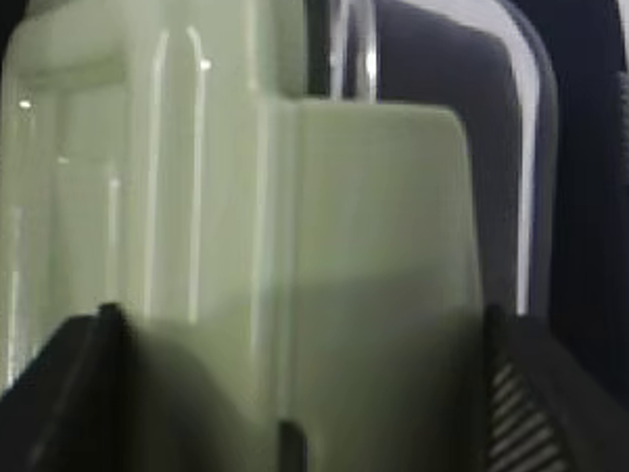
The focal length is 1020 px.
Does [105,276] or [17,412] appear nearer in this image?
[17,412]

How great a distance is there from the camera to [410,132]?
0.109 metres

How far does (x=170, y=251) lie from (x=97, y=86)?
3.5 cm

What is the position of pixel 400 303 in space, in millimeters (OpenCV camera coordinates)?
(9, 7, 109)

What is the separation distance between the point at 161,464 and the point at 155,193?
2.9 centimetres

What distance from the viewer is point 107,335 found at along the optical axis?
0.110 meters

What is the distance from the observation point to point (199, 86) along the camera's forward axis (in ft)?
0.365

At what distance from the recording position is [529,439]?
96mm

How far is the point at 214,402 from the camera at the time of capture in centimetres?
10.7

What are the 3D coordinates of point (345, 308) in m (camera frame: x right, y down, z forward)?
(0.003, 0.007, 0.105)

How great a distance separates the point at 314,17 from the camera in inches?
4.24

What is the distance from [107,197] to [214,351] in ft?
0.109

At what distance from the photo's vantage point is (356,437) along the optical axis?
0.106 metres

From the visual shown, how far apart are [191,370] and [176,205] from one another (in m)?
0.018

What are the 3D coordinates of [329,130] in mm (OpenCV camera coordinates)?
(2, -11, 105)

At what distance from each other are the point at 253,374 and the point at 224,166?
22 mm

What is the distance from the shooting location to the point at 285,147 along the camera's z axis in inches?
4.06

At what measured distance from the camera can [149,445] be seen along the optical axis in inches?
4.50
